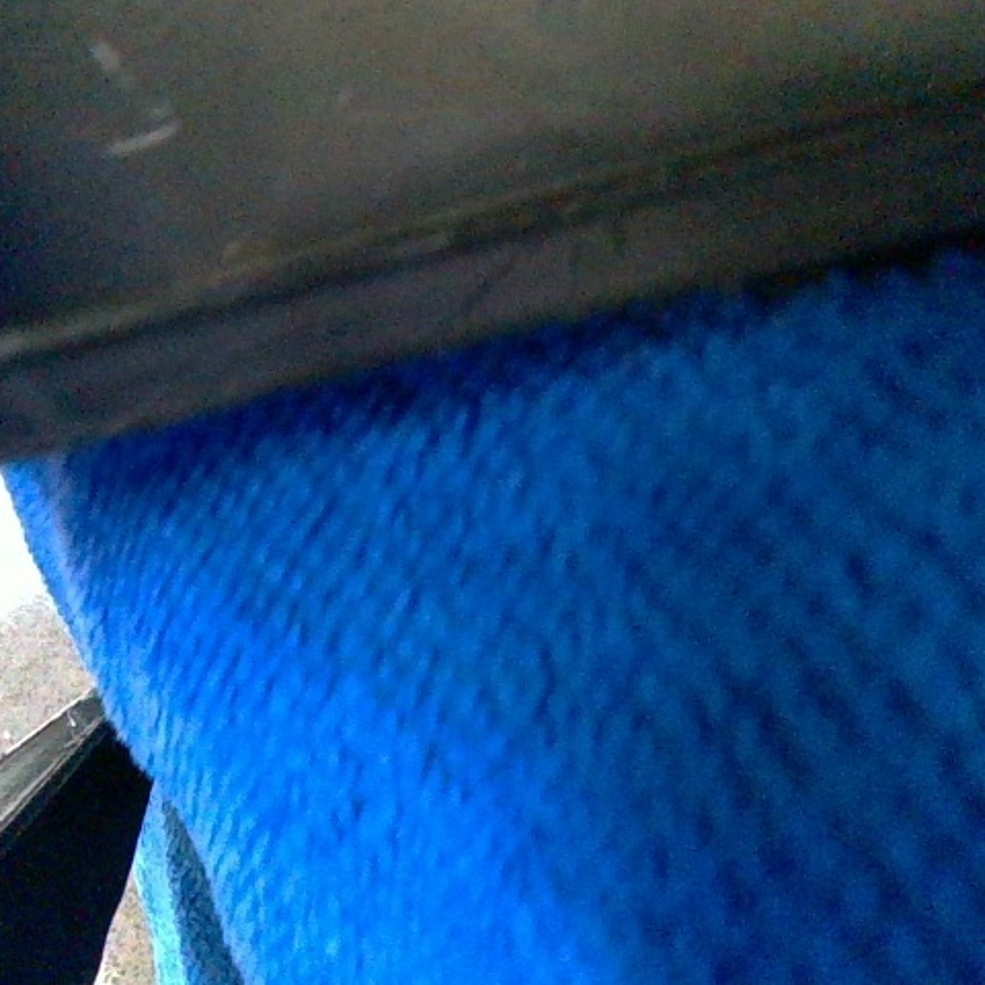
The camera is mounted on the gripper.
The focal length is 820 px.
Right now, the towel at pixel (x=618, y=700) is 5 cm from the gripper tips.
